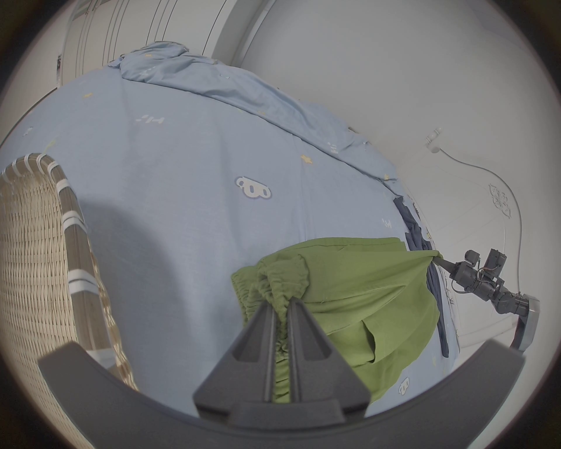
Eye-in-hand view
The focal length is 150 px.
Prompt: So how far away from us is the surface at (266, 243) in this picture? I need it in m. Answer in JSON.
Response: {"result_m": 0.17}

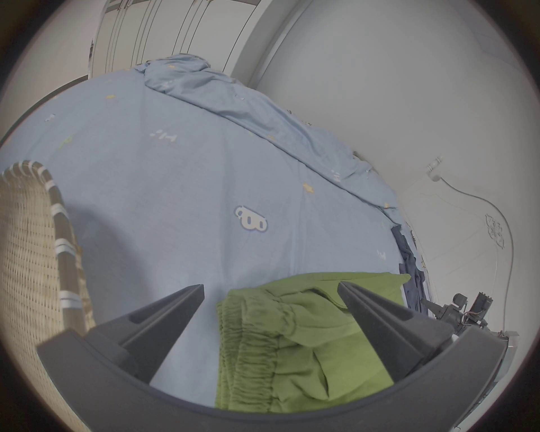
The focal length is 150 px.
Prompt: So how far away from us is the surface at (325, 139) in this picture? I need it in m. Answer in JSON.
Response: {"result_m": 0.53}

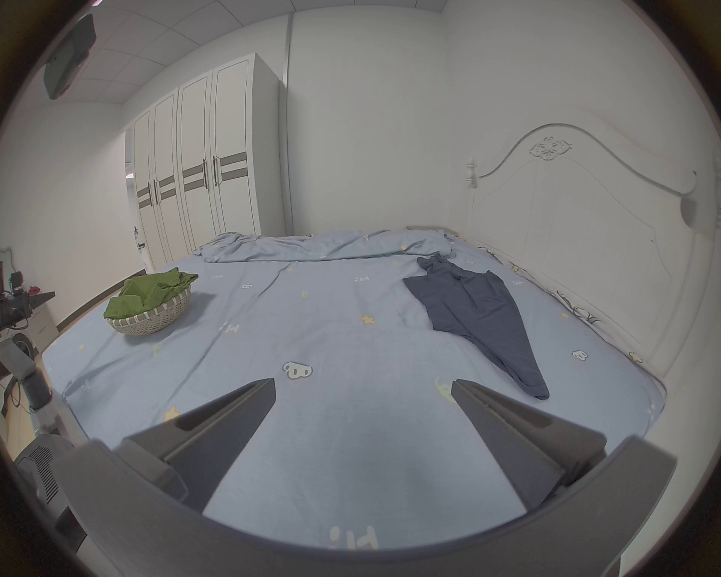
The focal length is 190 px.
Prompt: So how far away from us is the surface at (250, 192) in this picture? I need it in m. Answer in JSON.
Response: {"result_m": 1.25}

